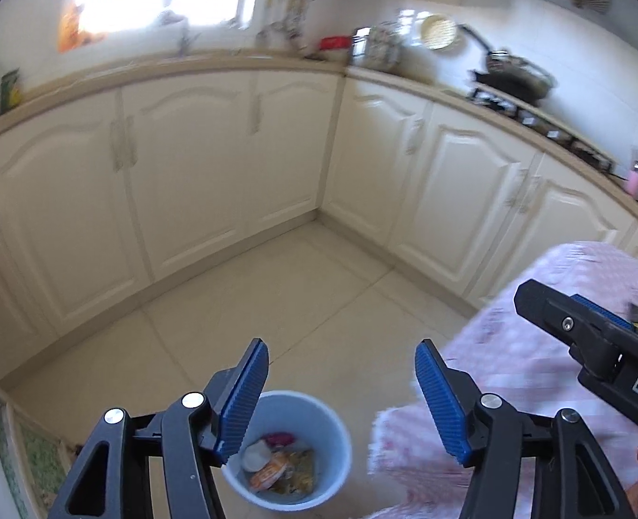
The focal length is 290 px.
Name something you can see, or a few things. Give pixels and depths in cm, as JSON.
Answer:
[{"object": "pale blue trash bin", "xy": [290, 449], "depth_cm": 61.2}]

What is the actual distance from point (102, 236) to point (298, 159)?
79.5 centimetres

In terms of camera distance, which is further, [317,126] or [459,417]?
[317,126]

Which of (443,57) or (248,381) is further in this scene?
(443,57)

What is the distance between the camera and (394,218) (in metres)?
1.160

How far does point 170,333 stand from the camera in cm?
86.2

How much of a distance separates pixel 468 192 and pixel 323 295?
2.149ft

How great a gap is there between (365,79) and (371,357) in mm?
1033

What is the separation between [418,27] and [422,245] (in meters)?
1.210

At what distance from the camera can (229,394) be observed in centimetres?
8.1

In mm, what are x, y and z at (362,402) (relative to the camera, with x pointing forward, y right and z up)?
(783, 124, -425)

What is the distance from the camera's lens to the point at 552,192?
0.668 meters

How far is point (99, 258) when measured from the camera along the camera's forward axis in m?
0.693

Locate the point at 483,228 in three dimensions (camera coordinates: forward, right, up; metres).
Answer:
(0.899, 0.576, 0.114)

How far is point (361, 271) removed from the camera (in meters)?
1.246

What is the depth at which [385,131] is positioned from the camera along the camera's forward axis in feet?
3.341

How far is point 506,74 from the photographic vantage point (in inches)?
29.23

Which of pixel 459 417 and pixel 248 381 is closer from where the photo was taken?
pixel 459 417
